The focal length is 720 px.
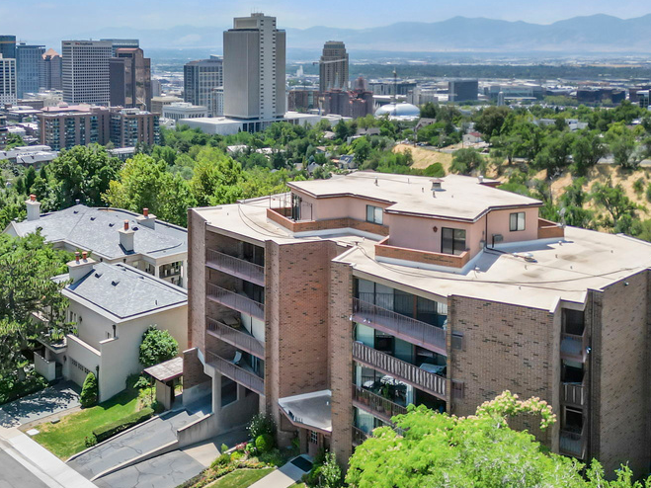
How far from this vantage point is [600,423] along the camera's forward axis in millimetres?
27934

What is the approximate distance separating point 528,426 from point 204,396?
66.4ft

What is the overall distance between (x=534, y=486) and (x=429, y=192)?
21.5m

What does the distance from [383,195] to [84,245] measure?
93.1 feet

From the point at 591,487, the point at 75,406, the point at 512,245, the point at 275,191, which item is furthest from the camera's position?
the point at 275,191

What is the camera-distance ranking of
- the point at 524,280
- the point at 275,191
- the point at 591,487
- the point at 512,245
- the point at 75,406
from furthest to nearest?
the point at 275,191, the point at 75,406, the point at 512,245, the point at 524,280, the point at 591,487

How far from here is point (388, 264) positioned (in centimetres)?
3116

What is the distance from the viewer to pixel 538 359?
25547 mm

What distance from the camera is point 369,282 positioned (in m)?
30.7

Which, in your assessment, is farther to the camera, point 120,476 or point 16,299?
point 16,299

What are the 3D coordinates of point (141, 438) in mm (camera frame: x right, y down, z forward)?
(-9414, 9895, 36805)

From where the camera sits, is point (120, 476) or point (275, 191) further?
point (275, 191)

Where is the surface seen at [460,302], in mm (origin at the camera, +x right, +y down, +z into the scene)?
(4917, 2121, 26792)

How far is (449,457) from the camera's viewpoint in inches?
798

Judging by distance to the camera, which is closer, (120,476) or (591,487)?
(591,487)

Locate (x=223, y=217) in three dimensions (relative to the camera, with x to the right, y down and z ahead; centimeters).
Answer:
(-560, -144, 3902)

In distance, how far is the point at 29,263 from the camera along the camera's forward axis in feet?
138

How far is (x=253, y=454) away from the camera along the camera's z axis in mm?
34862

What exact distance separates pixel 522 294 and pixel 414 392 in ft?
19.4

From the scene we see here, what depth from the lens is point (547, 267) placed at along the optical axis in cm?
3065

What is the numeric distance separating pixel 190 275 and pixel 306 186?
822 centimetres

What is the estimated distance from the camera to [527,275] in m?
29.6

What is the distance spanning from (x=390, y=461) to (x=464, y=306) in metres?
6.78
